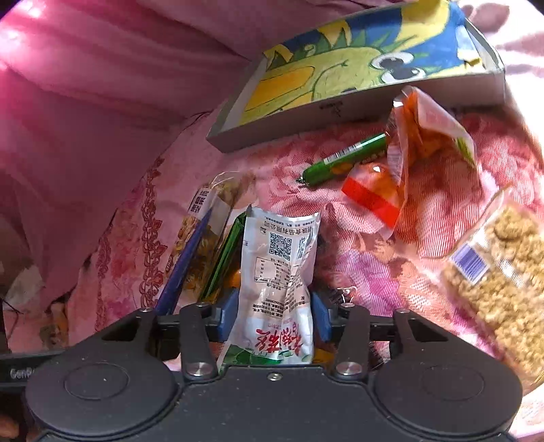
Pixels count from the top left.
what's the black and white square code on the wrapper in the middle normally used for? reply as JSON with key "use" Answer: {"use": "being scanned to look up product information"}
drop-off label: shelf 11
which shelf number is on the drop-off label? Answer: The label says shelf 11.
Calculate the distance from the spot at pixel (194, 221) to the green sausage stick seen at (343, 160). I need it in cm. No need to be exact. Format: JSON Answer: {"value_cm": 15}
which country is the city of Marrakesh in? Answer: Morocco
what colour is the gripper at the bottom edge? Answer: The gripper is black.
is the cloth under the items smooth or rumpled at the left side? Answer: It's rumpled, with folds on the left side.
